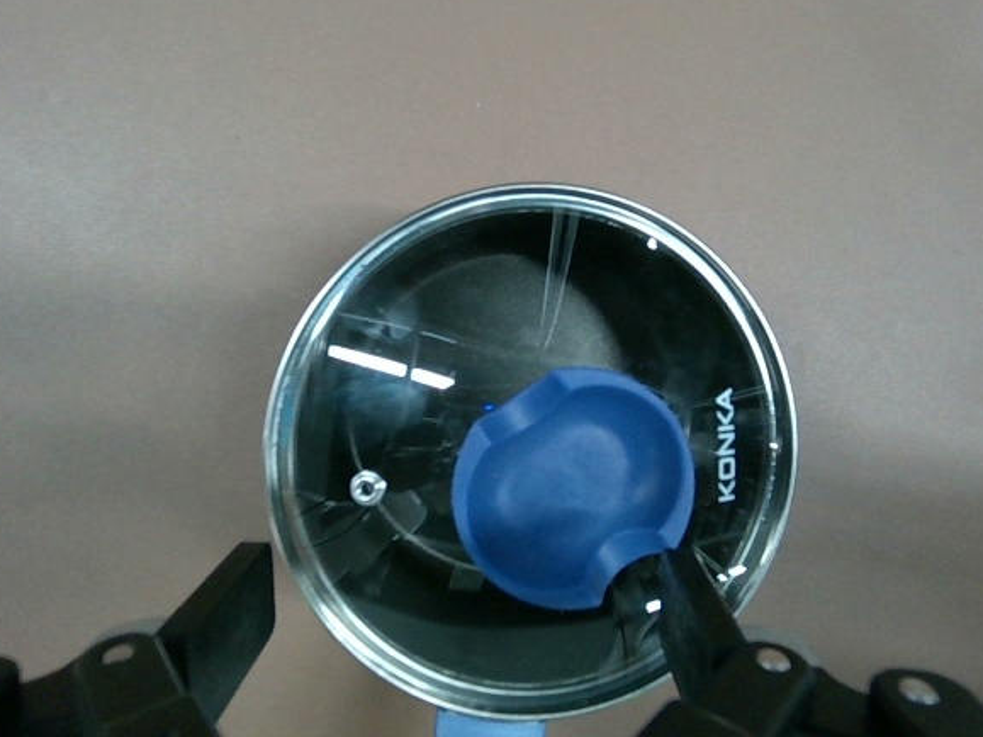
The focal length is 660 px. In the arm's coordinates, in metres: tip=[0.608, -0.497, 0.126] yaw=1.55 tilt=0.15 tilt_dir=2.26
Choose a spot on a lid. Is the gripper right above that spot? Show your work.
Lid: at (510, 286)
Where the gripper would land: (456, 499)
Offset right in the picture ≈ 0.024 m
Offset up in the picture ≈ 0.085 m
Picture right, in the arm's axes = (cos(yaw), sin(yaw)) = (cos(1.55), sin(1.55)) = (0.021, 1.000)
Picture up, in the arm's axes = (-sin(yaw), cos(yaw)) = (-1.000, 0.021)
Move = offset right × picture right + offset up × picture up = 0.024 × (0.021, 1.000) + 0.085 × (-1.000, 0.021) = (-0.084, 0.026) m
Target = tip + move = (0.608, -0.497) + (-0.084, 0.026) = (0.524, -0.471) m
Distance to move = √((-0.084)² + 0.026²) = 0.088 m
Lined up (within 0.02 m)? 0.088 ≥ 0.02, so no
